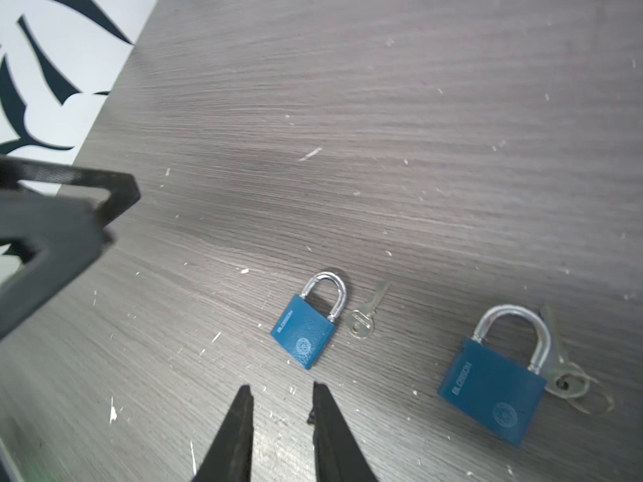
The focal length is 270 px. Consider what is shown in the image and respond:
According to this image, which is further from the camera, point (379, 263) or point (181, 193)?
point (181, 193)

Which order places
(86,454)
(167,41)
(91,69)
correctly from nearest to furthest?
(86,454) → (167,41) → (91,69)

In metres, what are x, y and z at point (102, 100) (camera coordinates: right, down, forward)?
(-0.431, -0.261, 0.477)

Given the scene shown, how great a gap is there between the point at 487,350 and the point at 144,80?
540mm

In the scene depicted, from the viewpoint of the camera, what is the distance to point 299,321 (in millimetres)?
192

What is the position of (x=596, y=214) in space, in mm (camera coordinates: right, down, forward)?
(155, -14, 180)

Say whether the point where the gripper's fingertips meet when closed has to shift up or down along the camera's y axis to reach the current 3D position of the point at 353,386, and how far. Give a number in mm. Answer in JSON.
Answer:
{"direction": "down", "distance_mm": 39}

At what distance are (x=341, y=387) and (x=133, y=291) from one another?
0.775 ft

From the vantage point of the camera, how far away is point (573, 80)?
0.209m

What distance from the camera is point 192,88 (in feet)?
1.160

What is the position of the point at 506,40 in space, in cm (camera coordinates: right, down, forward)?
(14.1, -14.6, 23.5)

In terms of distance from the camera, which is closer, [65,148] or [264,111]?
[264,111]

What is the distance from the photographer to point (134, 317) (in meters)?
0.256

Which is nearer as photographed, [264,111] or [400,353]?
[400,353]

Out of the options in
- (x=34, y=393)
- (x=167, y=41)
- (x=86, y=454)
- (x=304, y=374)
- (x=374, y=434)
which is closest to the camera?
(x=374, y=434)

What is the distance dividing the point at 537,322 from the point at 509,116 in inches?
5.30

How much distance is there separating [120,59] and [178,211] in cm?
44.6

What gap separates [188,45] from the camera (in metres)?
0.391

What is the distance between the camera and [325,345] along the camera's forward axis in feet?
0.640

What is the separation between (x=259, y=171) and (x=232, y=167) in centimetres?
3.6

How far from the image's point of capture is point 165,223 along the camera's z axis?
28.5cm

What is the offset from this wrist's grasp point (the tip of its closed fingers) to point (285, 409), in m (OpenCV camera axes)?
(-0.012, 0.060, 0.096)

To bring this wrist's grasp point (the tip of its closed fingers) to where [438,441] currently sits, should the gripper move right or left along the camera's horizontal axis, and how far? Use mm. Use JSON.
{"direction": "right", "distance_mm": 79}

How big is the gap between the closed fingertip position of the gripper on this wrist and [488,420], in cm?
11.7

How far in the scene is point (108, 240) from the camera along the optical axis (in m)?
0.073

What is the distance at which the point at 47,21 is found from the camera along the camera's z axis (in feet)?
1.264

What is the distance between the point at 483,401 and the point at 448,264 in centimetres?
7.4
